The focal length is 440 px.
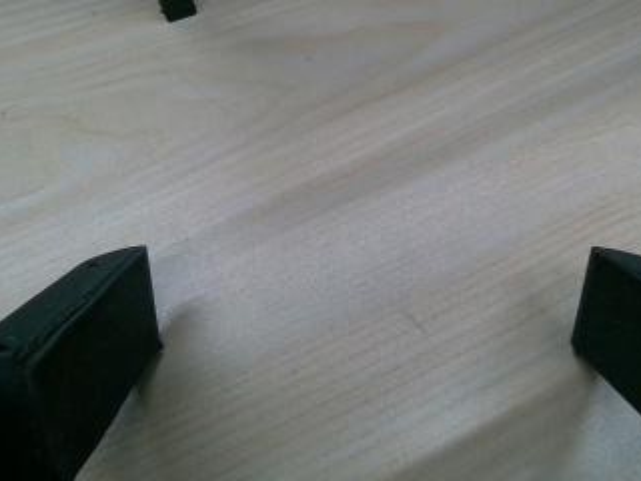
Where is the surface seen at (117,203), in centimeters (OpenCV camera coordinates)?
(-5.9, -1.1, 12.6)

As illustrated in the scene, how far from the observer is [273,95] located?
0.15 metres

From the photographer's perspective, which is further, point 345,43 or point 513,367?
point 345,43

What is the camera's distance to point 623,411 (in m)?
0.09

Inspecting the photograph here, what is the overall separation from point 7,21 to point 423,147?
0.540 ft

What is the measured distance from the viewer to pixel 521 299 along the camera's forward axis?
11.1 cm

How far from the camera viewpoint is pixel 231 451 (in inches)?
3.73

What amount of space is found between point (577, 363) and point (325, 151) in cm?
8.9

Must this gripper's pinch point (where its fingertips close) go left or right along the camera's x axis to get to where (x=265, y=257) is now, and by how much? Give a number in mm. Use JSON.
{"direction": "left", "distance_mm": 26}

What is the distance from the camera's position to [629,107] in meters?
0.14

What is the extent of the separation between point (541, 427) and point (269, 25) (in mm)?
157

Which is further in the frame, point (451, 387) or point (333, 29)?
point (333, 29)

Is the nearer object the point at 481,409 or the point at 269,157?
the point at 481,409

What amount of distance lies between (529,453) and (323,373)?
4.8 centimetres

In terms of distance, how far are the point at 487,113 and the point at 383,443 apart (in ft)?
0.35

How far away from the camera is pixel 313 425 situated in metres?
0.10

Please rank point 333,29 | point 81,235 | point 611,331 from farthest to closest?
point 333,29, point 81,235, point 611,331

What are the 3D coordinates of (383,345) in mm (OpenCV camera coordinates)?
(15, 26, 106)

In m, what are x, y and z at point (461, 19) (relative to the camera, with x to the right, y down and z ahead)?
(0.055, -0.086, 0.168)

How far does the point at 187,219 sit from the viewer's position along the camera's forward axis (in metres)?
0.12

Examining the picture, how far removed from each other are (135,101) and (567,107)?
145mm

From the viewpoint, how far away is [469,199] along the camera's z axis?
0.413ft

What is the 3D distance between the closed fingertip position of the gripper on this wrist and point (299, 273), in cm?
1.6

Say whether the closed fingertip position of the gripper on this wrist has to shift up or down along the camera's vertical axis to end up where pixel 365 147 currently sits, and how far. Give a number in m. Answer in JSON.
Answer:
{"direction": "up", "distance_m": 0.037}

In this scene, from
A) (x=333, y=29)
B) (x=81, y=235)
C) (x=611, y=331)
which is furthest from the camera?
(x=333, y=29)

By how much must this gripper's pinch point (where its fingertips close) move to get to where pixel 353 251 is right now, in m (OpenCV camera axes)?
(-0.002, -0.005, 0.005)

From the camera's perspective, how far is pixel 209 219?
124mm
